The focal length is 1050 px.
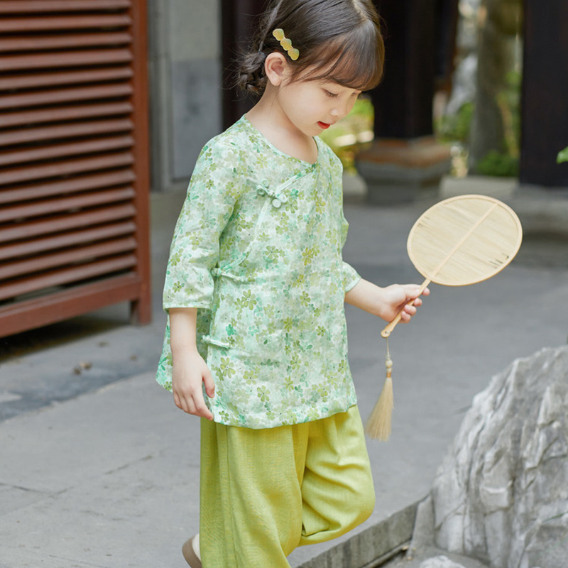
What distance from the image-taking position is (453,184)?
34.8ft

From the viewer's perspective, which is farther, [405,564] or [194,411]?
[405,564]

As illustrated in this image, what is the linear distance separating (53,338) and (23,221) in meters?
0.71

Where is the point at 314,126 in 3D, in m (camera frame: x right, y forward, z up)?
(0.07, 2.36, 0.35)

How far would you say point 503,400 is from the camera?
11.0 ft

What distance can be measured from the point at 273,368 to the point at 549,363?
1238 mm

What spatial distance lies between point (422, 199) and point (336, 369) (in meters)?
7.04

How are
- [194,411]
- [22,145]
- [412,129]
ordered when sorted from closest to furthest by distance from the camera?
[194,411], [22,145], [412,129]

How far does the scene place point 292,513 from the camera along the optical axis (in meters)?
2.46

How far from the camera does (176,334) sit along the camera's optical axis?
229 cm

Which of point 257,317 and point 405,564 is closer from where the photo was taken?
point 257,317

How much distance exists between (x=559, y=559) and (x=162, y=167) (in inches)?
187

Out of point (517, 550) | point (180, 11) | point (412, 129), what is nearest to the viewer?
point (517, 550)

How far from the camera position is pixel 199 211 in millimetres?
2303

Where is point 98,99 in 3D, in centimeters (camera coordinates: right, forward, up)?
(-91, 514, 90)

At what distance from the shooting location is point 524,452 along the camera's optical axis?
10.3 ft

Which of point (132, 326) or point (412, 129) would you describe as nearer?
point (132, 326)

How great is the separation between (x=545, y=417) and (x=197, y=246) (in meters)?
1.36

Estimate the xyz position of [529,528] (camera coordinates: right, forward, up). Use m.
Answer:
(0.71, 3.05, -0.71)

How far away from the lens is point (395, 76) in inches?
366

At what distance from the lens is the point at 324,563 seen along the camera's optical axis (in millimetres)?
2977

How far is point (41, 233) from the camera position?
482 cm

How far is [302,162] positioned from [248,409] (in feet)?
1.88
